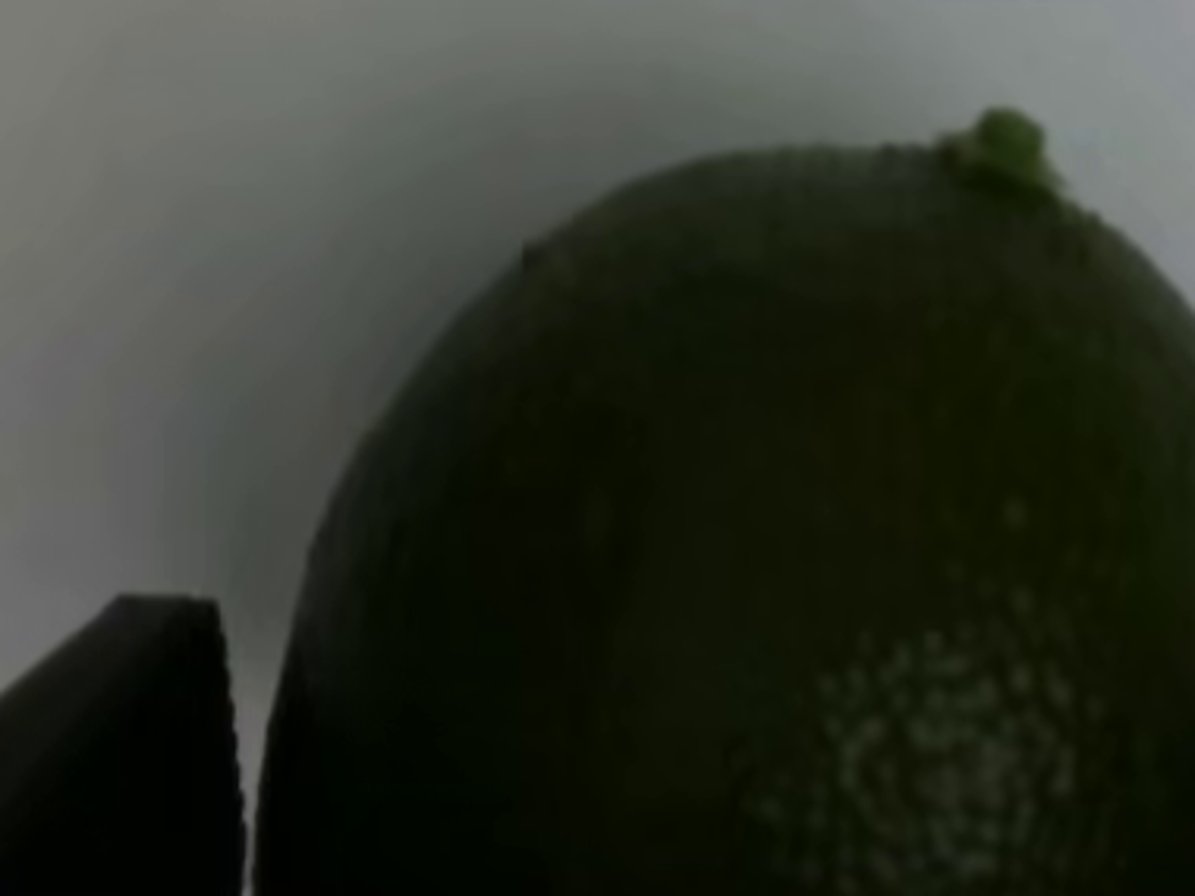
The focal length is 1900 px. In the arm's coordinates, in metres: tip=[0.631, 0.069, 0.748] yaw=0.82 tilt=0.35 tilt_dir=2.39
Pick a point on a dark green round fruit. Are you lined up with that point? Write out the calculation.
Dark green round fruit: at (803, 554)
Going straight down, the gripper lands at: (792, 655)
Offset right in the picture: about -0.001 m
Offset up in the picture: about 0.014 m
Picture right, in the arm's axes = (cos(yaw), sin(yaw)) = (cos(0.82), sin(0.82)) = (0.682, 0.731)
Picture up, in the arm's axes = (-sin(yaw), cos(yaw)) = (-0.731, 0.682)
Move = offset right * picture right + offset up * picture up = -0.001 * (0.682, 0.731) + 0.014 * (-0.731, 0.682) = (-0.011, 0.009) m
Target = tip + move = (0.631, 0.069) + (-0.011, 0.009) = (0.620, 0.078) m
Length of the move = sqrt((-0.011)^2 + 0.009^2) = 0.014 m
Lined up (within 0.02 m)? 0.014 < 0.02, so yes
